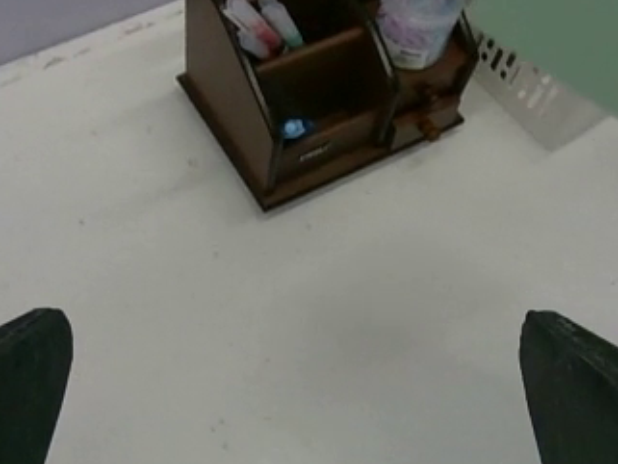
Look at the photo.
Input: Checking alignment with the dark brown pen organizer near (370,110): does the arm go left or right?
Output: right
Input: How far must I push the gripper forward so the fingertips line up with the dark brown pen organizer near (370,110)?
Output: ~35.4 centimetres
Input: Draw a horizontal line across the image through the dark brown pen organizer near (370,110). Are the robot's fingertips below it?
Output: yes
